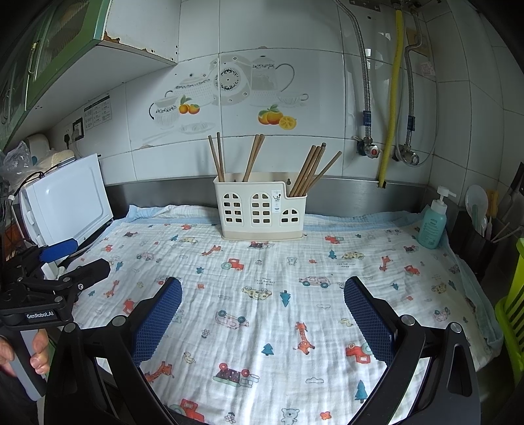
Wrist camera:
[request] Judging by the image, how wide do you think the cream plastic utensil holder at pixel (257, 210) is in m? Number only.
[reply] 0.19
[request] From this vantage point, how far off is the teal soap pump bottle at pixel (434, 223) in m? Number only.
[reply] 0.36
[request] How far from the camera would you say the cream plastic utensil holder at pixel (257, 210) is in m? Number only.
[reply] 0.42
